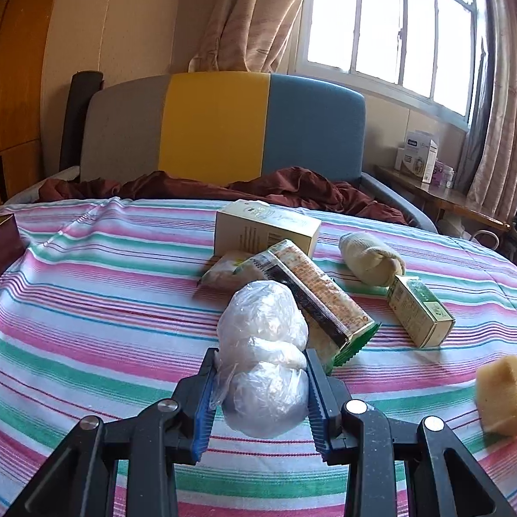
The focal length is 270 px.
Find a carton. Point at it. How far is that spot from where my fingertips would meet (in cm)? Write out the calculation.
Where the fingertips would meet: pixel (261, 358), depth ~ 12.9 cm
Carton: pixel (265, 234), depth ~ 24.6 cm
Forward = object depth - fingertip depth = 24.6 - 12.9 = 11.7 cm
Right of the fingertips ~ 0.5 cm
Down from the fingertips ~ -8.4 cm
Straight-line distance = sqrt(forward**2 + right**2 + down**2) = sqrt(11.7**2 + 0.5**2 + (-8.4)**2) = 14.4 cm
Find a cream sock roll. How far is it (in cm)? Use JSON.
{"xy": [369, 260], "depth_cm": 24.5}
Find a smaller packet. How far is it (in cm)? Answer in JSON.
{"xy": [225, 275], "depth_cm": 21.7}
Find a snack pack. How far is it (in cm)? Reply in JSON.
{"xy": [317, 298], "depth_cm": 18.2}
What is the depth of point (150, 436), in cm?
6.2
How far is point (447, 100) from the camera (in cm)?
95.3
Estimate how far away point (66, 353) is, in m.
0.142
